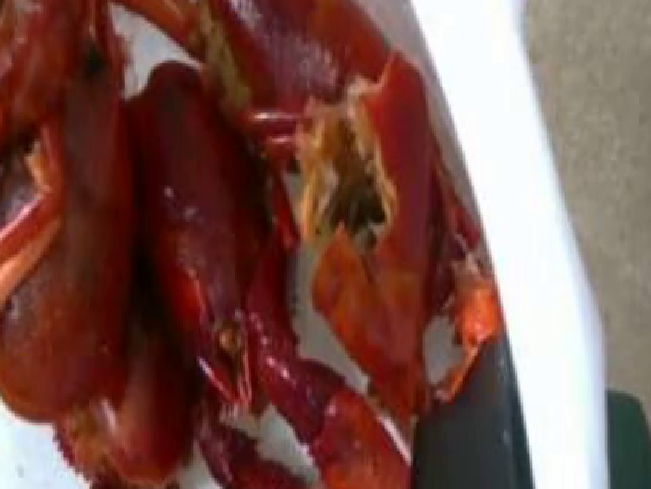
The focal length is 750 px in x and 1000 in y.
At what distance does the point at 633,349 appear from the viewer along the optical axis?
2.249ft

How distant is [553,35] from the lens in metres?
0.724

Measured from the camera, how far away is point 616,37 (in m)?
0.686

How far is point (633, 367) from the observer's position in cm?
68.5
